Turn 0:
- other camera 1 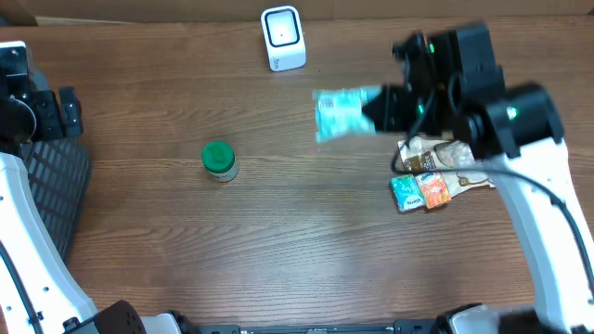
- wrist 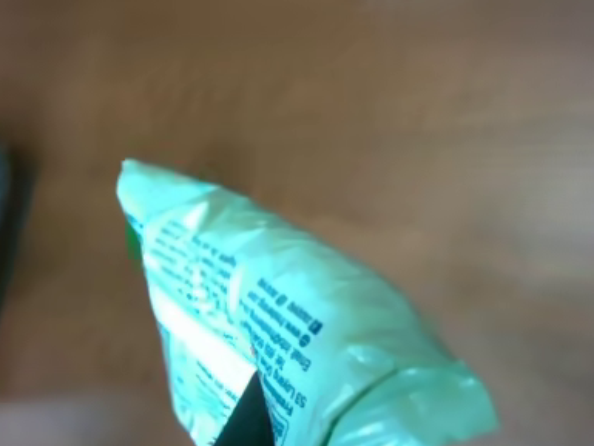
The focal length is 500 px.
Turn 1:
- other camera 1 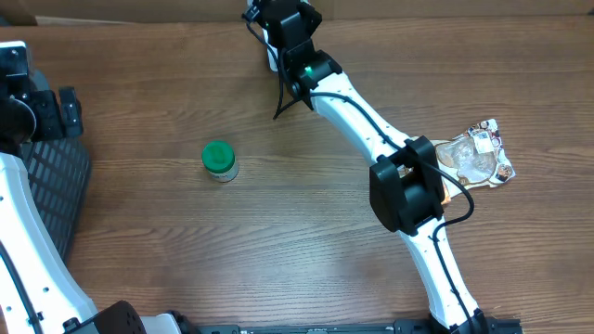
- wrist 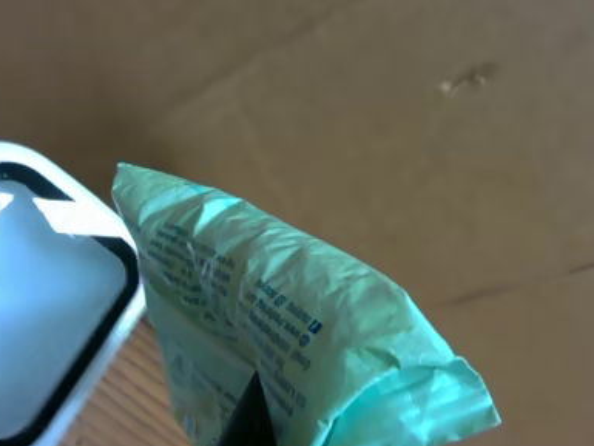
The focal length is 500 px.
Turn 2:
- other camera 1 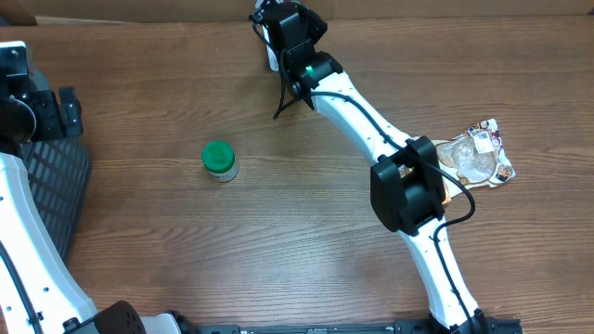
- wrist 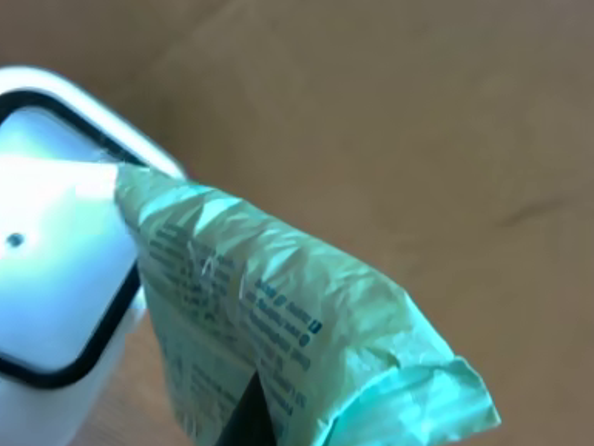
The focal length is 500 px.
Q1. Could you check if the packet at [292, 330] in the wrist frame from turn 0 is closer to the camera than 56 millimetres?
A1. No

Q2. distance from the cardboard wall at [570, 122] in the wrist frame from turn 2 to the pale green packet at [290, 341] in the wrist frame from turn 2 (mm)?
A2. 148

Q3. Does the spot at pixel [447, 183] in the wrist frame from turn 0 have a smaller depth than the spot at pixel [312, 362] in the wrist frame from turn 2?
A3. No

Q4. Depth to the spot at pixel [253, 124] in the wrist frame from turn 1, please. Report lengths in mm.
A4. 209

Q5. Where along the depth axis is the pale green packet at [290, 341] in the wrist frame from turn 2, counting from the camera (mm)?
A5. 83

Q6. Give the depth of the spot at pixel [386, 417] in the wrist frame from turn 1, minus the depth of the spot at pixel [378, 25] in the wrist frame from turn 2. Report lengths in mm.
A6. -104

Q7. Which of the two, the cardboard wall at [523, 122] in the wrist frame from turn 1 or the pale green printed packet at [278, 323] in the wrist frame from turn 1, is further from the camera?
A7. cardboard wall

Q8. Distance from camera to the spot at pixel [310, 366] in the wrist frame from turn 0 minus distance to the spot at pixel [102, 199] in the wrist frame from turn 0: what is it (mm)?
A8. -511

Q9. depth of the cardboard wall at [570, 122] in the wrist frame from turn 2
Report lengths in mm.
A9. 176

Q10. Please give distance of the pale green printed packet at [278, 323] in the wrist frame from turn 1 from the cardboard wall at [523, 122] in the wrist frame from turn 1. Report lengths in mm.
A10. 134

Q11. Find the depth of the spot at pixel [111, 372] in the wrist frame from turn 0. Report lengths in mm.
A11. 553

